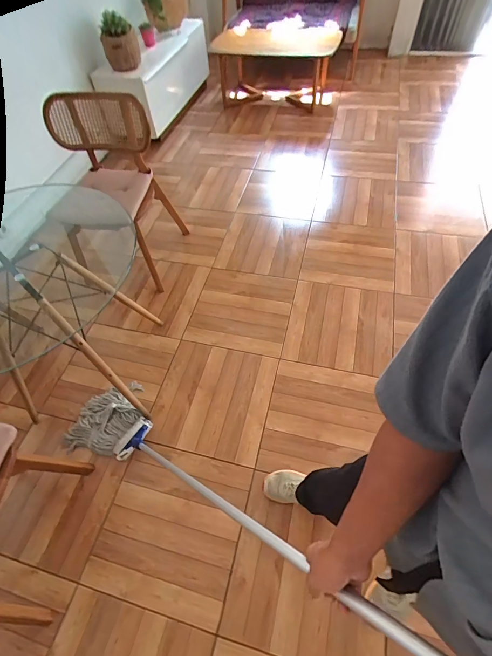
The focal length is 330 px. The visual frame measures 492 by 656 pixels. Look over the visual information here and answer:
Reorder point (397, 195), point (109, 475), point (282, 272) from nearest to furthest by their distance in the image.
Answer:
point (109, 475) → point (282, 272) → point (397, 195)

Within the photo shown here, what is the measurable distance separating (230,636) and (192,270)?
1580mm

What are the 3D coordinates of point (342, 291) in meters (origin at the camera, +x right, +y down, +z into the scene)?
(0.507, -0.191, 1.748)

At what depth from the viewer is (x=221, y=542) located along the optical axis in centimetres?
117.2

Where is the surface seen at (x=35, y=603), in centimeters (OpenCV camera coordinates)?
(-70.5, 92.2, 111.8)

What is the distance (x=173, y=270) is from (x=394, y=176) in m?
1.612

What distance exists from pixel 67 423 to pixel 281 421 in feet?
3.027

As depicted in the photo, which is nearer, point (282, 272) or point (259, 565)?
point (259, 565)

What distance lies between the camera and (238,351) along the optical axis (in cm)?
161.1

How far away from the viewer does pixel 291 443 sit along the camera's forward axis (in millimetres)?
1350

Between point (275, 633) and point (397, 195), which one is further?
point (397, 195)

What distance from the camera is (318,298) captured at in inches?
68.53

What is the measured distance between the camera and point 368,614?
1.417ft

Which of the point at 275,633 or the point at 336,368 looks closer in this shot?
the point at 275,633

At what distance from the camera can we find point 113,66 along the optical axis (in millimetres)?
2056

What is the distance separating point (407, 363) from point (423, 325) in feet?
0.141

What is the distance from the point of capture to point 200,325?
5.582ft

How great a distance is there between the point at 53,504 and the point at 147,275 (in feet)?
3.981

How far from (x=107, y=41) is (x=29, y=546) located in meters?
2.510

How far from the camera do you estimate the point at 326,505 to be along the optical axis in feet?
2.648

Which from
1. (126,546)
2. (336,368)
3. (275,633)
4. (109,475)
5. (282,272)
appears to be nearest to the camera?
(275,633)

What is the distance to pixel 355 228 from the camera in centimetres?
199.0

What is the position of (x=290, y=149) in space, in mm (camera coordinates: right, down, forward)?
(350, -1400, 2624)
